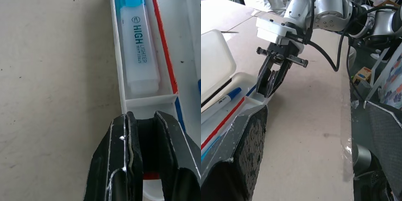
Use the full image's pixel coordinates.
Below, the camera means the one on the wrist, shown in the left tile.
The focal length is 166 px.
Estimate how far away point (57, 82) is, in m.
0.131
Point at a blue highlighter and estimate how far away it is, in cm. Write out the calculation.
Pixel: (137, 50)
Opposite edges: (123, 48), (154, 45)
Size in pixels = sqrt((154 - 123)^2 + (48 - 45)^2) = 31 px
Real size: about 2.3 cm
Depth = focal length * real size / size in pixels = 166 * 2.3 / 31 = 12.3 cm
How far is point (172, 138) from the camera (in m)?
0.067
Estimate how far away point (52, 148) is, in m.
0.117
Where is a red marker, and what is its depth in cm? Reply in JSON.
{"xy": [150, 174], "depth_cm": 8.1}
